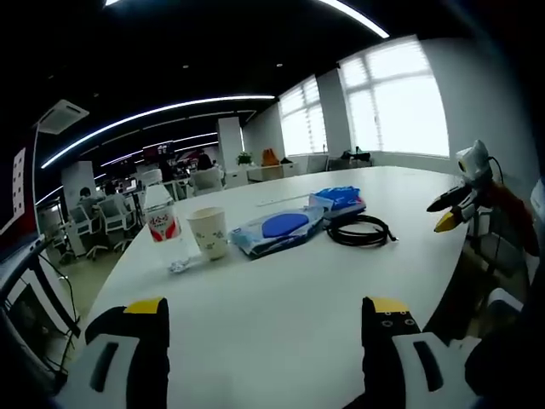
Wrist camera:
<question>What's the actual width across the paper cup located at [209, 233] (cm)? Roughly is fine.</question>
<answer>Just about 6cm.</answer>
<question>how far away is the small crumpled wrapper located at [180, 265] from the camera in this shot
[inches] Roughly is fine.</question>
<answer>It's roughly 11in from the lens.</answer>
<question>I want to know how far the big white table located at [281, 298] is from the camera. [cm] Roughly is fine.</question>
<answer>Maybe 20cm.</answer>
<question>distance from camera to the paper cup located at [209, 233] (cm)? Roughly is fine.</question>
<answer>29cm, roughly.</answer>
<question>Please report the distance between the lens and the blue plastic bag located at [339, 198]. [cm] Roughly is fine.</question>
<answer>Approximately 42cm.</answer>
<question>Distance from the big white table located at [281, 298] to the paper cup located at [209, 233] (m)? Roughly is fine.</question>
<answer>Estimated: 0.16m.</answer>
